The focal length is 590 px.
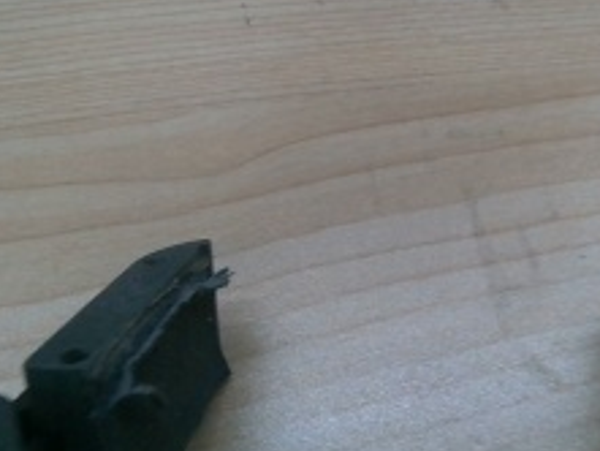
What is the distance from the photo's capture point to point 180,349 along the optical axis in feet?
0.26

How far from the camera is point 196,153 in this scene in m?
0.13

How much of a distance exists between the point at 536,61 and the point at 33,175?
11.7 centimetres

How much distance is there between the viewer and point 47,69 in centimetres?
14.8

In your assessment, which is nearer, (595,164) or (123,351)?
(123,351)

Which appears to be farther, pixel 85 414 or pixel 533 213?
pixel 533 213

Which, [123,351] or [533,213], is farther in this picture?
[533,213]

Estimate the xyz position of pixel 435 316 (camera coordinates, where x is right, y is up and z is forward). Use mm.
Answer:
(26, -17, 109)

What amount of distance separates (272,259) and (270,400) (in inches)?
1.09

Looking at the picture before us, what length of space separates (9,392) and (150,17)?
0.09 meters

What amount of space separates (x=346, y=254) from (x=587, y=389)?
5.2 cm

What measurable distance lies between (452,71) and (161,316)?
0.10 metres

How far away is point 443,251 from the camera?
4.56 inches

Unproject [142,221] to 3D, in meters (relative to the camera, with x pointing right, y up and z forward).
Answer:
(-0.031, 0.001, 0.125)

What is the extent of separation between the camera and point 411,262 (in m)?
0.12

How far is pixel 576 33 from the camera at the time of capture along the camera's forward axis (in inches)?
5.60

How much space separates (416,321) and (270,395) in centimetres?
3.0

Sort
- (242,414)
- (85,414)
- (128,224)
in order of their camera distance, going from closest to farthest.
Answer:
(85,414) < (242,414) < (128,224)

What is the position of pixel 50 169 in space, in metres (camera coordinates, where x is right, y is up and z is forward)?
(-0.052, 0.012, 0.134)

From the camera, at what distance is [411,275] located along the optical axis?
0.11 metres

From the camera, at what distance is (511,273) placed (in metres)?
0.11

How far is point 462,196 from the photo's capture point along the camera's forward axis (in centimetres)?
12.2

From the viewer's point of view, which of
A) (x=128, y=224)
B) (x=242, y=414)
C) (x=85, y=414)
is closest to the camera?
(x=85, y=414)
